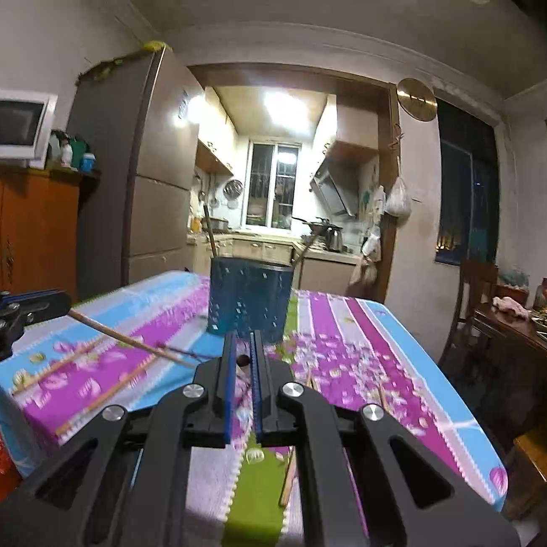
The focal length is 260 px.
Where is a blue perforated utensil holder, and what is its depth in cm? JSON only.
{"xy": [250, 293], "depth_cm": 43.9}
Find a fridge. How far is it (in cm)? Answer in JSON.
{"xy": [131, 111], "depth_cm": 91.1}
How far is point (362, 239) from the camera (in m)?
2.08
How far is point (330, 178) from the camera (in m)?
2.29
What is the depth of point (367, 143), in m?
1.61
